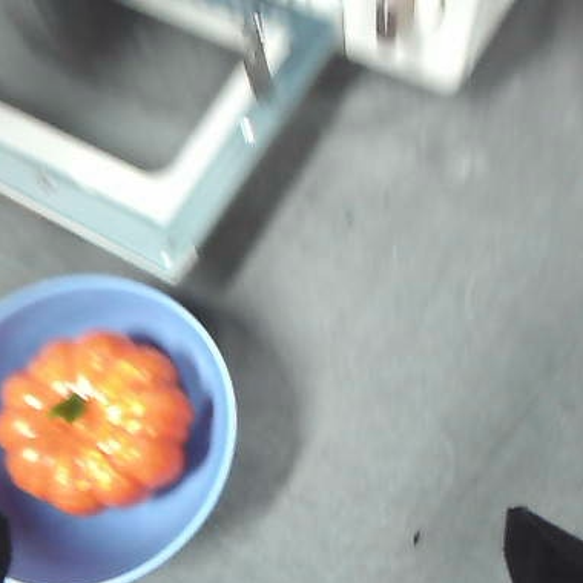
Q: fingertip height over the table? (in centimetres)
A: 20.5 cm
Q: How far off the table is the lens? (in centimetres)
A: 33.0 cm
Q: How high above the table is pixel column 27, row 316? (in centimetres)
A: 4.6 cm
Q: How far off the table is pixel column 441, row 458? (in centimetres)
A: 0.0 cm
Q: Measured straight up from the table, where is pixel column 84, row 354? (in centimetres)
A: 5.8 cm
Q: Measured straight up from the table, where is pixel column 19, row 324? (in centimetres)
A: 4.4 cm
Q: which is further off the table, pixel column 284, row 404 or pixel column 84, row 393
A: pixel column 84, row 393
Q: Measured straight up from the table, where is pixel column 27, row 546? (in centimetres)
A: 3.4 cm
